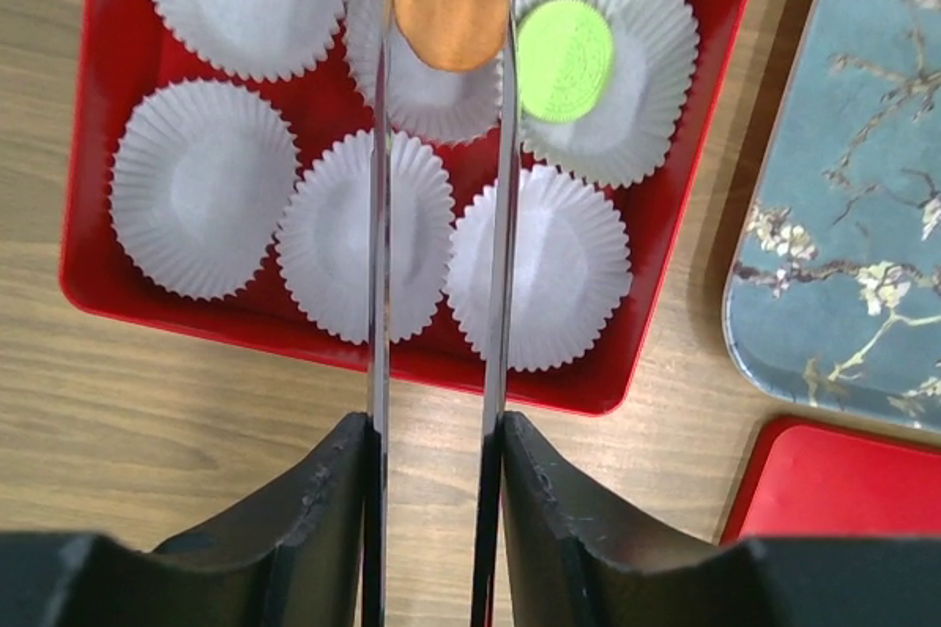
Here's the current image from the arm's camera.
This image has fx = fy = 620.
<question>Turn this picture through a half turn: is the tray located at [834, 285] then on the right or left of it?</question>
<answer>left</answer>
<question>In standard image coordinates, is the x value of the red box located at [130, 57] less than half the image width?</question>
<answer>yes</answer>
